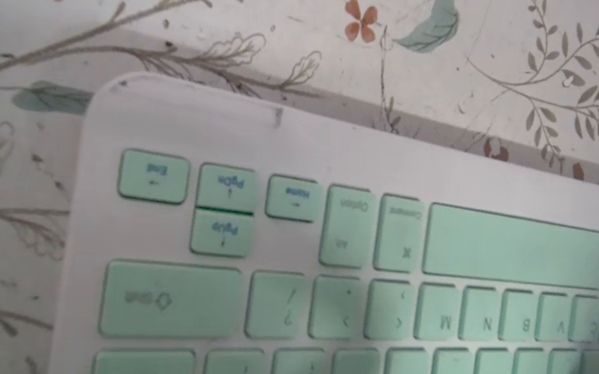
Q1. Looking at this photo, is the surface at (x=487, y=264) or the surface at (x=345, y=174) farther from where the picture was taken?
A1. The surface at (x=487, y=264).

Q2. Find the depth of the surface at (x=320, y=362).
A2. 103 mm.

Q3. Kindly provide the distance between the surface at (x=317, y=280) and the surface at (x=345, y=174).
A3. 25 mm.

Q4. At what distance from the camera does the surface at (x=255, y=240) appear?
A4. 94 mm.

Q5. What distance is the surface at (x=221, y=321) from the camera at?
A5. 91 mm.

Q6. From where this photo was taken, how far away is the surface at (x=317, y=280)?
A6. 102 mm.

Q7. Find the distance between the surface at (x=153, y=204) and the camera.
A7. 83 mm.

